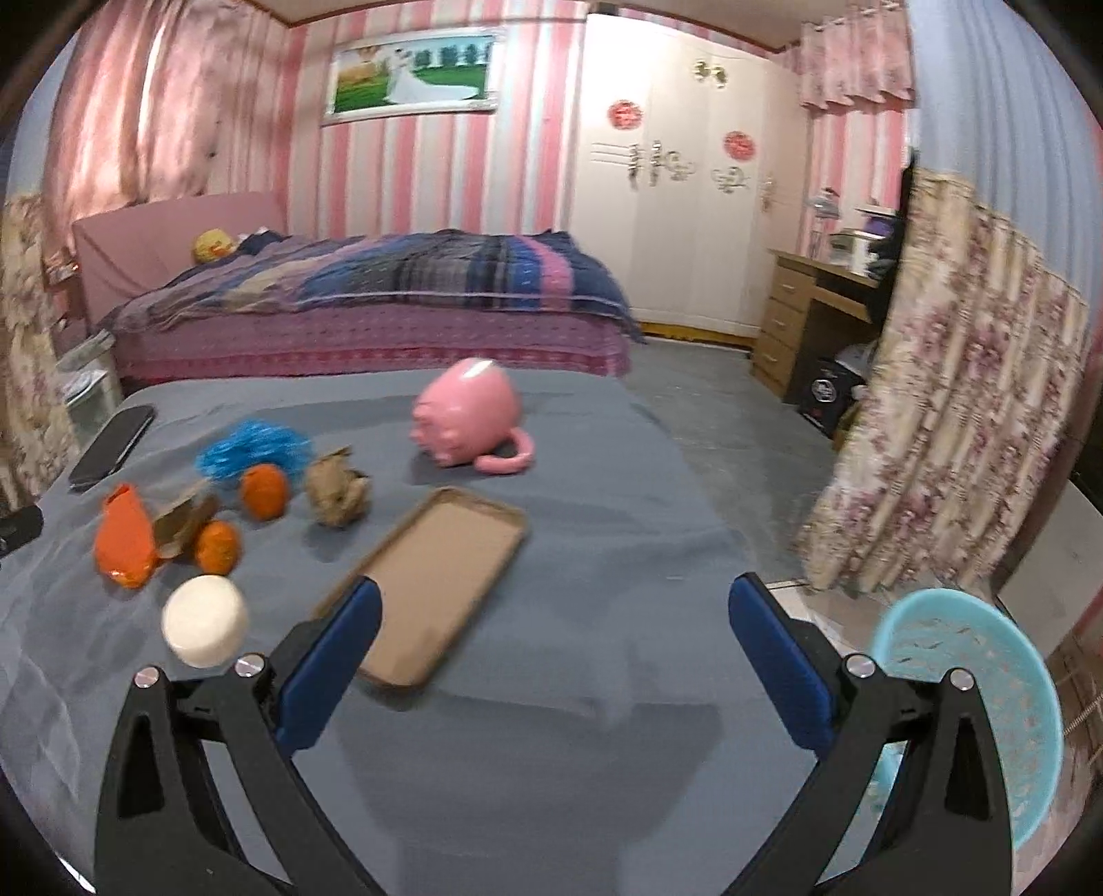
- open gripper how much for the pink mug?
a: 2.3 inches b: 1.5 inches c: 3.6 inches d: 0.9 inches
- c
